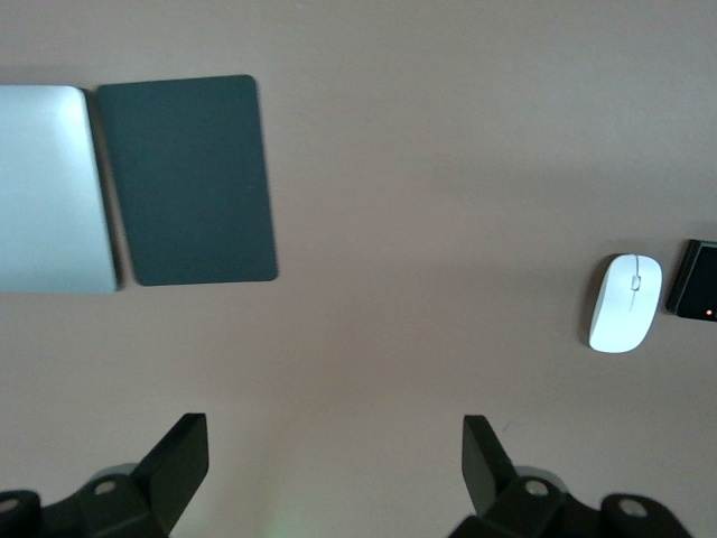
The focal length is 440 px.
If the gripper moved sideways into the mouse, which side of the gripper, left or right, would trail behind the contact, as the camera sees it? Left.
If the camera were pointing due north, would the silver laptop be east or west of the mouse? West.
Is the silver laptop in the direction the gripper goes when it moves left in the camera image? Yes.
